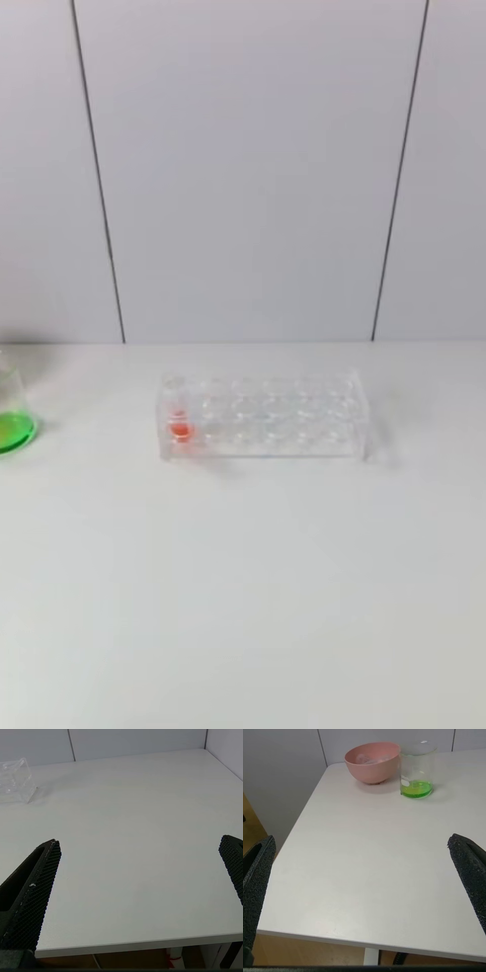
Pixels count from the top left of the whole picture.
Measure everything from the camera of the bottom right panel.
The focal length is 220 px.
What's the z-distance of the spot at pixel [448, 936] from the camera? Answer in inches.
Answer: approx. 11.6 in
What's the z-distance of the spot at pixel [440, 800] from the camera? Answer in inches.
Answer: approx. 19.9 in
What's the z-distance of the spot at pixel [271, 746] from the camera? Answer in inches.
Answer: approx. 28.7 in
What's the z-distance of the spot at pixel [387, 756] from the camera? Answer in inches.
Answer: approx. 24.3 in
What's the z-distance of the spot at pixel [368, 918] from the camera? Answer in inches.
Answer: approx. 12.8 in
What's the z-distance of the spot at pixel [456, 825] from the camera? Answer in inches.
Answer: approx. 17.4 in
